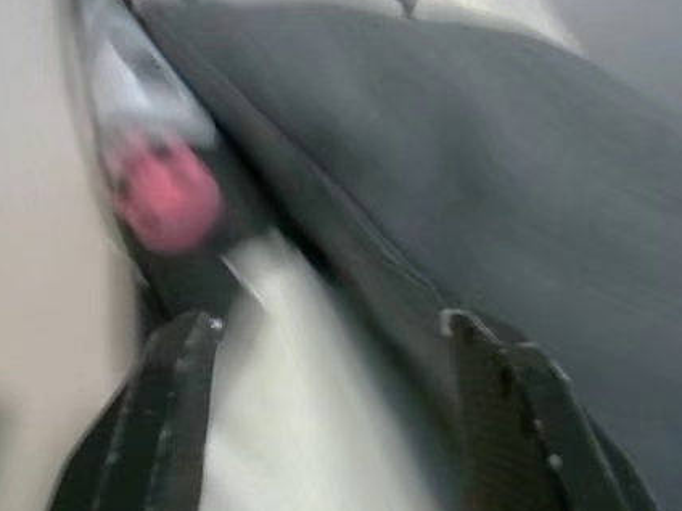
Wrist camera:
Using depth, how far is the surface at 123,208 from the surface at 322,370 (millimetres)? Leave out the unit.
99
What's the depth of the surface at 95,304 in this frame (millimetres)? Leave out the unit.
235
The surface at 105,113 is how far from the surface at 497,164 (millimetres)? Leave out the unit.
159
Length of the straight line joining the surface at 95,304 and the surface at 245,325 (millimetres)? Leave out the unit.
56
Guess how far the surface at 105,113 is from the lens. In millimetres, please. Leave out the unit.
269
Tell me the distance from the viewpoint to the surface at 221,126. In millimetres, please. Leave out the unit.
278
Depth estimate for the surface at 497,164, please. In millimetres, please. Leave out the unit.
255
